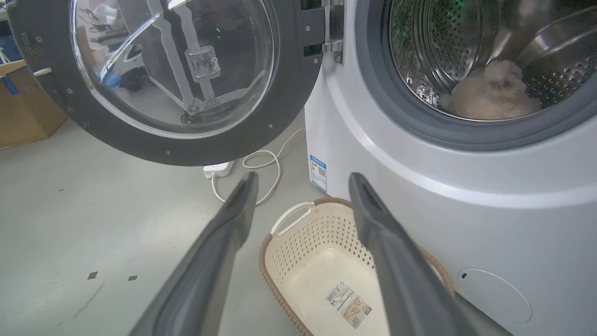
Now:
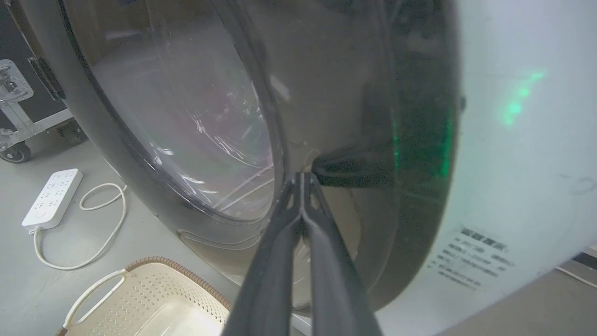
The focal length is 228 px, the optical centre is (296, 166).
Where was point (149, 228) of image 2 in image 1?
[301, 189]
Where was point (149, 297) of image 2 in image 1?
[315, 239]
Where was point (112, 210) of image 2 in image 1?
[268, 171]
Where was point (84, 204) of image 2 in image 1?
[246, 163]
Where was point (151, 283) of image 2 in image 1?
[323, 224]
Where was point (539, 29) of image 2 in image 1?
out of view
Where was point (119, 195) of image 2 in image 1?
[274, 160]
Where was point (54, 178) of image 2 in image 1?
hidden
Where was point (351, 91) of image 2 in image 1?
out of view
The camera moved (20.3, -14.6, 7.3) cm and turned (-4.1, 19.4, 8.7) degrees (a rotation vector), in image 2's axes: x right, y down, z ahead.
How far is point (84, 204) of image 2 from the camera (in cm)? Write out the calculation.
Same point in image 1: (246, 163)
Lens distortion: too large to triangulate
Depth by eye ≈ 73.0 cm
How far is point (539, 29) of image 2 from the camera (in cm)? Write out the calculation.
Same point in image 1: out of view, so can't triangulate
Depth by eye ≈ 6.2 cm
